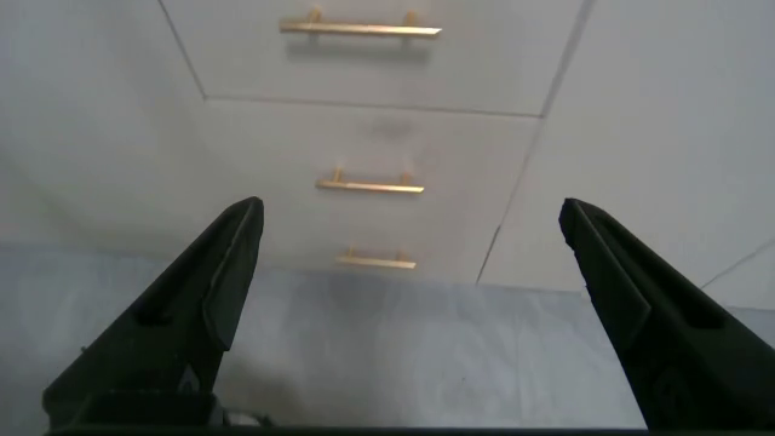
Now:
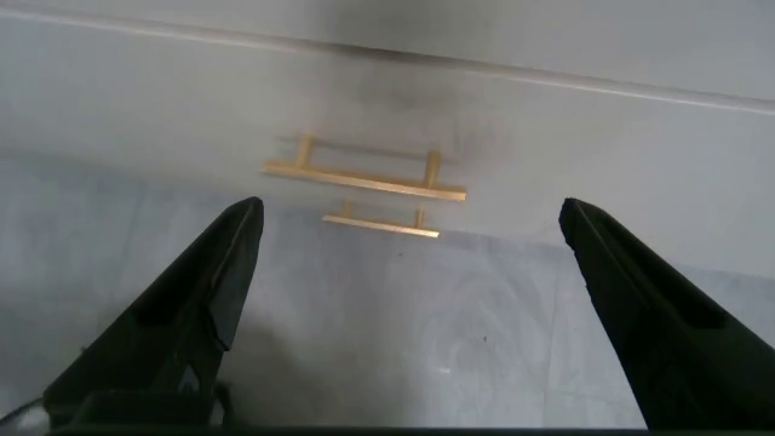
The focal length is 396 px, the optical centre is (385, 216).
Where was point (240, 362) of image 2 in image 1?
[250, 412]
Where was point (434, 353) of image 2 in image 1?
[421, 390]
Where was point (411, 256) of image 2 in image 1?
[398, 311]
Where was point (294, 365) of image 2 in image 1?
[299, 411]
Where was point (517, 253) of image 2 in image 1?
[481, 305]
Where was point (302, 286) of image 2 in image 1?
[309, 340]
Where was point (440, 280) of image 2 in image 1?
[422, 328]
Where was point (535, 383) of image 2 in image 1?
[511, 416]
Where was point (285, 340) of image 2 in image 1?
[292, 388]
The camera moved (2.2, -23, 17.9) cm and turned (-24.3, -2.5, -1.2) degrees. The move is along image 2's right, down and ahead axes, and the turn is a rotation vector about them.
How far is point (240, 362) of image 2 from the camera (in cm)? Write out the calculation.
Same point in image 1: (250, 412)
Lens distortion: small
With the camera's turn undone = (250, 412) rotated by (24.3, 2.5, 1.2) degrees = (280, 227)
Parallax in y = 227 - 362 = -135 px
Pixels from centre = 227 - 216 = 11 px
Depth = (focal length * move down - pixels from centre * move ahead) / parallax = (396 * (-23) - 11 * 17.9) / (-135) = (-9108 - 196.9) / (-135) = -9304.9 / (-135) = 68.9 cm
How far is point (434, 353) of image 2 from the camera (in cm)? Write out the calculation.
Same point in image 1: (421, 390)
Lens distortion: small
With the camera's turn undone = (421, 390) rotated by (24.3, 2.5, 1.2) degrees = (433, 213)
Parallax in y = 213 - 353 = -140 px
Pixels from centre = 213 - 216 = -3 px
Depth = (focal length * move down - pixels from centre * move ahead) / parallax = (396 * (-23) - (-3) * 17.9) / (-140) = (-9108 - (-53.7)) / (-140) = -9054.3 / (-140) = 64.7 cm
